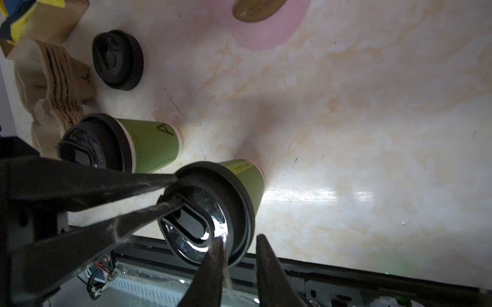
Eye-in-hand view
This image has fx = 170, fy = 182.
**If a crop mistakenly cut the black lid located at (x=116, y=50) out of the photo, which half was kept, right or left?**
right

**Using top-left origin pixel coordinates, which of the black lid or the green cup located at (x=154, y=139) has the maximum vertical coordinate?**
the green cup

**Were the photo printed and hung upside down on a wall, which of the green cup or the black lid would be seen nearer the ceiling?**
the green cup

